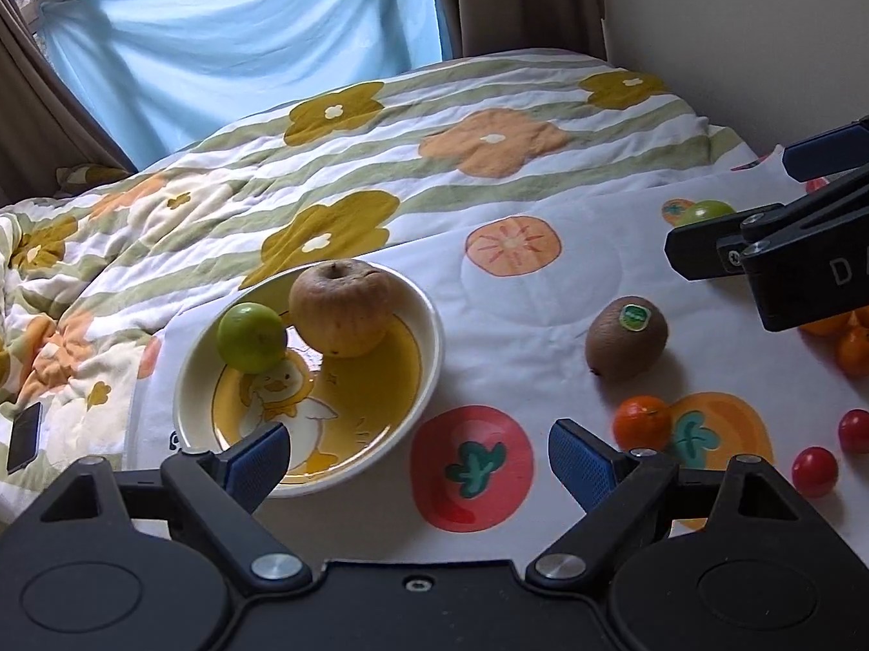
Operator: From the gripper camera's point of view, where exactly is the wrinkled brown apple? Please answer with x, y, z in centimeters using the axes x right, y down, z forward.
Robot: (-4.8, -0.8, 30.3)
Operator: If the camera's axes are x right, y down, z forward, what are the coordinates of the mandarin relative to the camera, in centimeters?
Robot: (12.5, 5.7, 24.5)
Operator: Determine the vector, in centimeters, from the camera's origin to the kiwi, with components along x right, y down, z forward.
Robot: (13.0, 1.1, 27.8)
